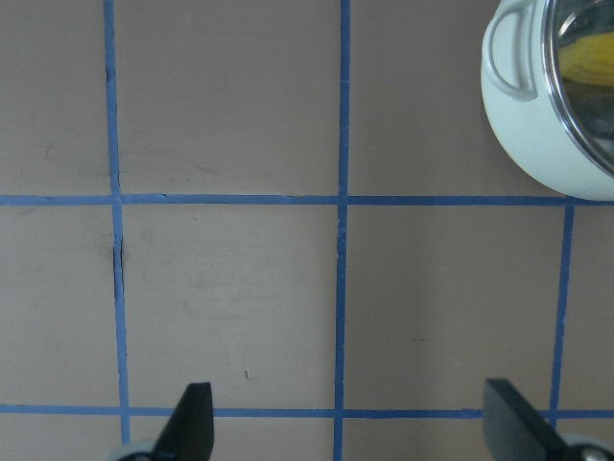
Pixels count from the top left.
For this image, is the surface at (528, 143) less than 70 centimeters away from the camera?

yes

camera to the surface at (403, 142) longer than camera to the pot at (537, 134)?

yes

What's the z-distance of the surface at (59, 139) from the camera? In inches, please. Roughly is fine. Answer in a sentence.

The surface at (59, 139) appears at a camera distance of 18 inches.

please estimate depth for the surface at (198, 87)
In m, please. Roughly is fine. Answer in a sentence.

The camera is separated from the surface at (198, 87) by 0.46 meters.

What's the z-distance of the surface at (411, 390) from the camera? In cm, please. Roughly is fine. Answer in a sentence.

The surface at (411, 390) lies at roughly 49 centimeters from the camera.

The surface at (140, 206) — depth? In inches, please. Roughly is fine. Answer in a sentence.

The distance from the camera to the surface at (140, 206) is 19 inches.

